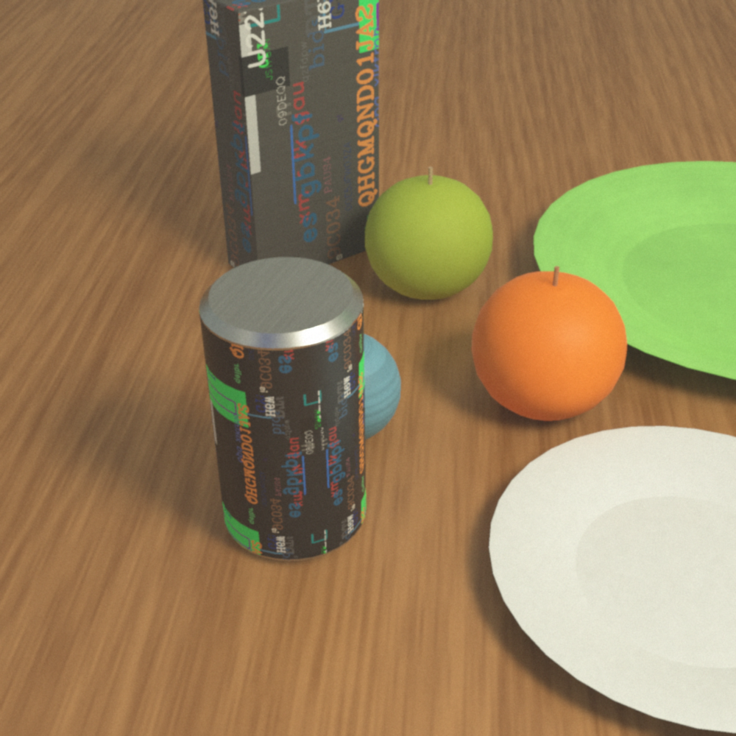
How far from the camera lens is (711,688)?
0.41 meters

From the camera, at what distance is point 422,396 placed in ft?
1.88

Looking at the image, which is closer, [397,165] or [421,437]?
[421,437]

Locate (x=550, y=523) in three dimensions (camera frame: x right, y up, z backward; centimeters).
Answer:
(8.2, -7.0, -47.9)

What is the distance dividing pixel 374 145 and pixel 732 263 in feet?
0.78

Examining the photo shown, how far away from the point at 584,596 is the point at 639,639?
0.03 metres

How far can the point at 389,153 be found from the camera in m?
0.82

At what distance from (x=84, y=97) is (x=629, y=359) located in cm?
55.8

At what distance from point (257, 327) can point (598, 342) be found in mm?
186

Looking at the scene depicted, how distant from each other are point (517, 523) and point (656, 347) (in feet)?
0.51

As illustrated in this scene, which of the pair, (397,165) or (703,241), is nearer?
(703,241)

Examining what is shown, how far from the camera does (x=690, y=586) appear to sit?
0.46 meters

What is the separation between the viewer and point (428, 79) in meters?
0.95

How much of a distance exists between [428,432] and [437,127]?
39.0cm

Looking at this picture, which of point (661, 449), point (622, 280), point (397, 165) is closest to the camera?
point (661, 449)

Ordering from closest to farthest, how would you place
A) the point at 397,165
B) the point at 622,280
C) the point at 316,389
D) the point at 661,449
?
the point at 316,389
the point at 661,449
the point at 622,280
the point at 397,165

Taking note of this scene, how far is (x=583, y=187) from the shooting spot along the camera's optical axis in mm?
722

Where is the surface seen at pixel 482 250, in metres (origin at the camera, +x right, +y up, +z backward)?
(0.067, 0.068, -0.621)

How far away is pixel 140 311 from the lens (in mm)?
644

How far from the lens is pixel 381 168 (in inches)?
31.61

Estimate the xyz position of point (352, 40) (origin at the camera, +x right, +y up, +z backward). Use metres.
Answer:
(-0.009, 0.188, -0.614)

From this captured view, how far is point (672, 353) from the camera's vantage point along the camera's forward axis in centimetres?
56.9
